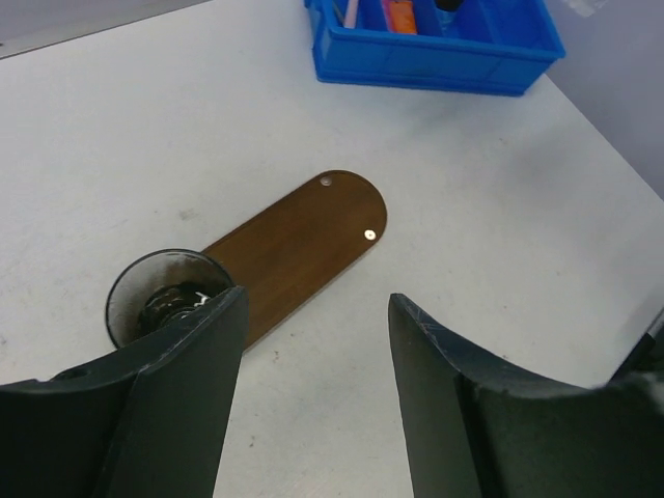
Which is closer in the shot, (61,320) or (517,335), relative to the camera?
(61,320)

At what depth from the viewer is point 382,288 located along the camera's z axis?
458 mm

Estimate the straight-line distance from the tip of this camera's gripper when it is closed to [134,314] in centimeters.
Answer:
19.5

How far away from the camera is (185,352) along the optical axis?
3.58 inches

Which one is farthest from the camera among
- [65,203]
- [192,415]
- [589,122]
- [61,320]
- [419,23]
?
[589,122]

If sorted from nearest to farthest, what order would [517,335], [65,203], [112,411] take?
[112,411] → [65,203] → [517,335]

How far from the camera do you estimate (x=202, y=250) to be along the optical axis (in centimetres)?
39.4

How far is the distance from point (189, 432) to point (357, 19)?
24.32 inches

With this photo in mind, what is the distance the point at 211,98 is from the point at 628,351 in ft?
2.01

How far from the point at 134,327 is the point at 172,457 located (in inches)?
8.90

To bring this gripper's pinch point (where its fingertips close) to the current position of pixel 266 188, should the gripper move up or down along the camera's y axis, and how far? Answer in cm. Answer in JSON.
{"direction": "up", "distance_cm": 9.1}

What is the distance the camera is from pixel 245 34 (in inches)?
21.17

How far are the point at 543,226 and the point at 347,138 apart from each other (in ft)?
0.96

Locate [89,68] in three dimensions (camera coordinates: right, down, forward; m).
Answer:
(-0.275, -0.211, 0.461)

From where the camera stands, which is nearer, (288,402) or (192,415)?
(192,415)

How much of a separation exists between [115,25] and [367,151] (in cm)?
34.7

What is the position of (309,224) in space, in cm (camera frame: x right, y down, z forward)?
(-2.1, -3.1, 43.3)

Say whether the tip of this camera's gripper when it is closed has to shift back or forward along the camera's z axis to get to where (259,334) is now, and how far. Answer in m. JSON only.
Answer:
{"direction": "forward", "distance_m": 0.232}

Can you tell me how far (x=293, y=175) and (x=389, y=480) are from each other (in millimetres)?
338

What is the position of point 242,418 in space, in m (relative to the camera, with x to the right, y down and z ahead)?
(-0.081, 0.152, 0.375)

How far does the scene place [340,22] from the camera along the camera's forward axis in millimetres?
562

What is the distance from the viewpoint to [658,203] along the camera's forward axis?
2.078 feet

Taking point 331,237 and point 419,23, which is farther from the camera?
point 419,23

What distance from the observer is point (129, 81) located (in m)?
0.47

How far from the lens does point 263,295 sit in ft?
1.29

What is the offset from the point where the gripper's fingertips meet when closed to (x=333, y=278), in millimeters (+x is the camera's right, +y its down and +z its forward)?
(9, 10, 295)

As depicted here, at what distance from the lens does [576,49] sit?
646 millimetres
